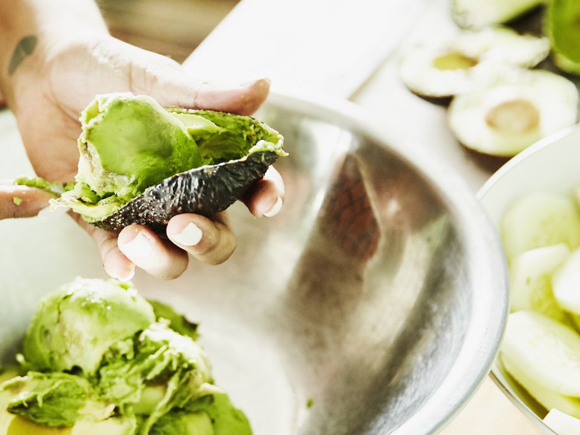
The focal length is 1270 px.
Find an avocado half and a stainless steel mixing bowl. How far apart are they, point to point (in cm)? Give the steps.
Avocado half: pixel (162, 162), depth ≈ 53.9 cm
Stainless steel mixing bowl: pixel (267, 315), depth ≈ 67.1 cm
Gap across the image ≈ 9.4 cm
Depth gap = 67.1 - 53.9 = 13.2 cm
Total distance = √(gap across the image² + depth gap²) = √(9.4² + 13.2²) = 16.2 cm
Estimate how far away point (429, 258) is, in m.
0.60
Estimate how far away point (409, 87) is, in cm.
81.9
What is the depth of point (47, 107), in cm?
65.0
